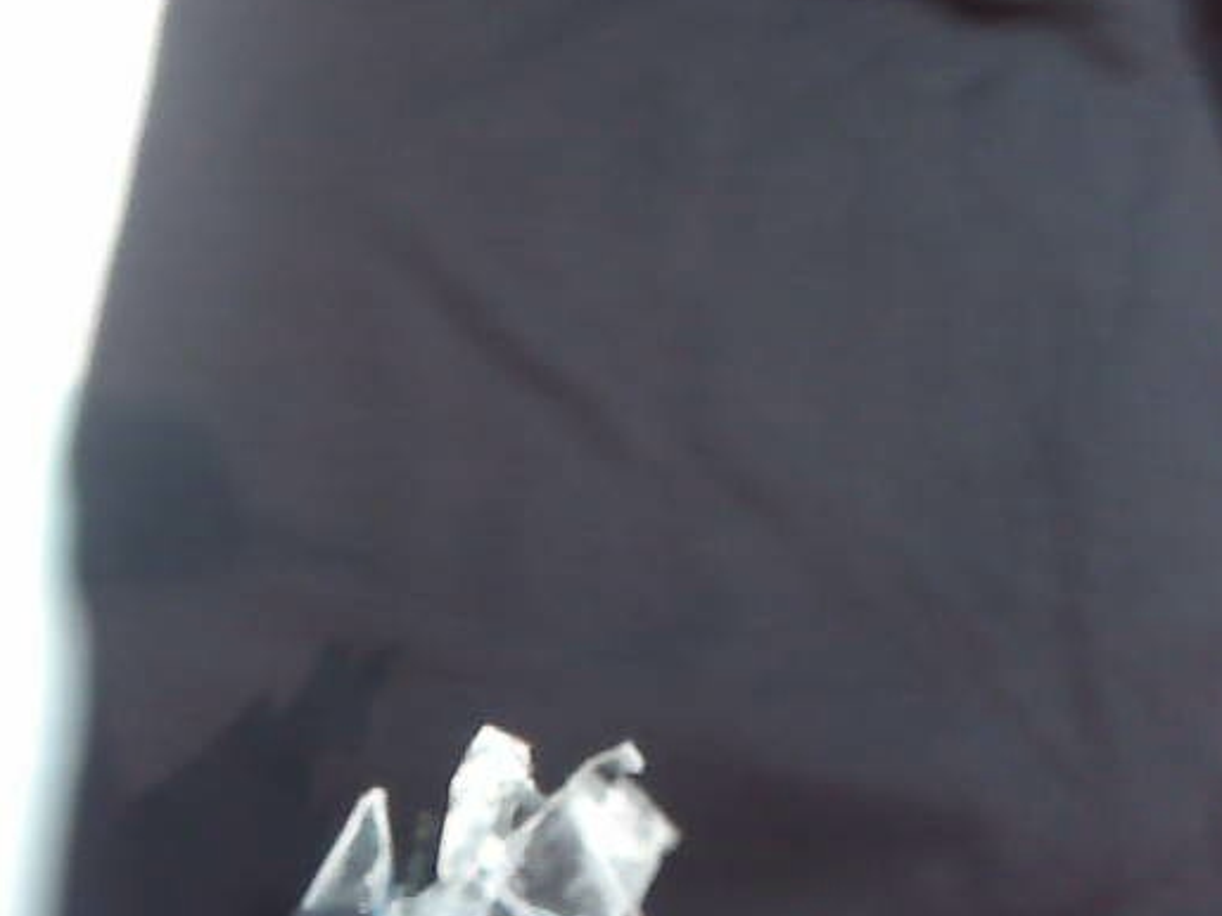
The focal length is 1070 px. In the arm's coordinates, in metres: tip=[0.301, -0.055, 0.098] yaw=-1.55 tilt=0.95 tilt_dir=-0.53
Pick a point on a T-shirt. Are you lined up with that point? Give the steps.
T-shirt: pixel (675, 378)
Going straight down, the gripper lands at: (122, 798)
Gap right in the picture ~ 0.107 m
Gap up in the picture ~ 0.083 m
Picture right, in the arm's axes = (cos(yaw), sin(yaw)) = (cos(-1.55), sin(-1.55)) = (0.021, -1.000)
Picture up, in the arm's axes = (-sin(yaw), cos(yaw)) = (1.000, 0.021)
Move = gap right * picture right + gap up * picture up = 0.107 * (0.021, -1.000) + 0.083 * (1.000, 0.021) = (0.085, -0.105) m
Goal = tip + move = (0.301, -0.055) + (0.085, -0.105) = (0.386, -0.160) m
Distance to move = sqrt(0.085**2 + (-0.105)**2) = 0.135 m
Lined up (within 0.02 m)? 0.135 >= 0.02, so no
